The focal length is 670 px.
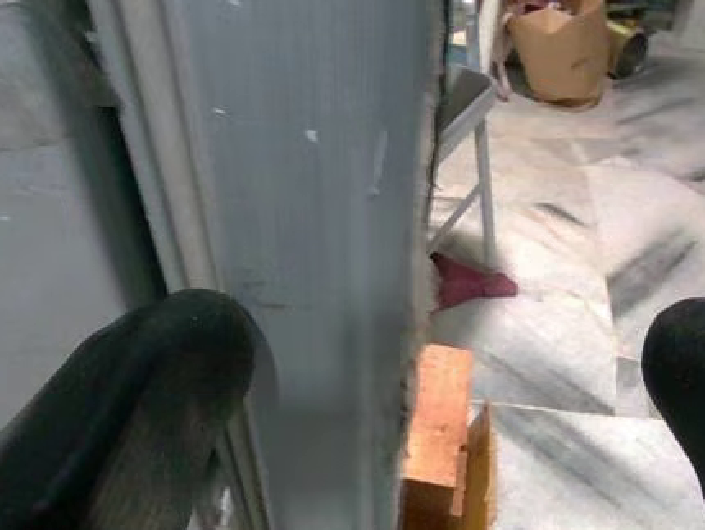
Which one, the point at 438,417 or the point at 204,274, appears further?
the point at 438,417

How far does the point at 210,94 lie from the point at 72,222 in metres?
0.03

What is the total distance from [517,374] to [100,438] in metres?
1.01

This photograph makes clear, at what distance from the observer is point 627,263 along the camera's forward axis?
1.17m

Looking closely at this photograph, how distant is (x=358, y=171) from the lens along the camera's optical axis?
104 mm

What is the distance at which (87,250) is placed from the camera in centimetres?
11.0

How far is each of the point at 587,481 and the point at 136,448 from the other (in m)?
0.97

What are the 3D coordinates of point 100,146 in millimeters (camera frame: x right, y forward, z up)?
(-37, 103, 17)

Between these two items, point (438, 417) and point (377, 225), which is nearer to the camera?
point (377, 225)

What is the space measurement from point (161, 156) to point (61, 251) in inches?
0.95

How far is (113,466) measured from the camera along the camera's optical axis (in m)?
0.07

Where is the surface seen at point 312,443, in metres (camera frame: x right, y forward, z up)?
(-0.009, 0.148, -0.040)

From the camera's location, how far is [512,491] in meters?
0.92

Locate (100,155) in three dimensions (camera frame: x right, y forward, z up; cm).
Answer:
(-3.7, 10.4, 1.6)

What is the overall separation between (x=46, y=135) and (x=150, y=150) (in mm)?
14

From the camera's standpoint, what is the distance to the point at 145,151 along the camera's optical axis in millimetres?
102

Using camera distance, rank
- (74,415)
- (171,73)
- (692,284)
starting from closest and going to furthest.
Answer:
(74,415), (171,73), (692,284)

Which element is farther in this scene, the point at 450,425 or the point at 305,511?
the point at 450,425

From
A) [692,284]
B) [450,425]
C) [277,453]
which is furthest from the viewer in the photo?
[692,284]

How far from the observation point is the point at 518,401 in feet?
3.27

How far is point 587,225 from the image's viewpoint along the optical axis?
125.1 centimetres

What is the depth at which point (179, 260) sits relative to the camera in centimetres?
11.4

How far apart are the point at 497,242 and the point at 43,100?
1.16 m
